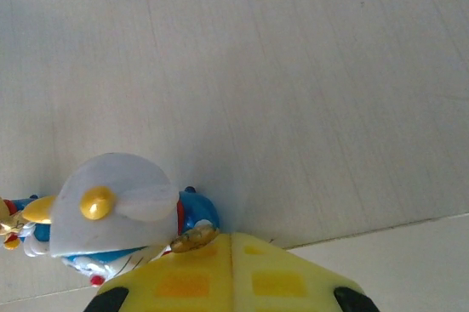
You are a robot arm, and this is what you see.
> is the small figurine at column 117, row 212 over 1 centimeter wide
Yes.
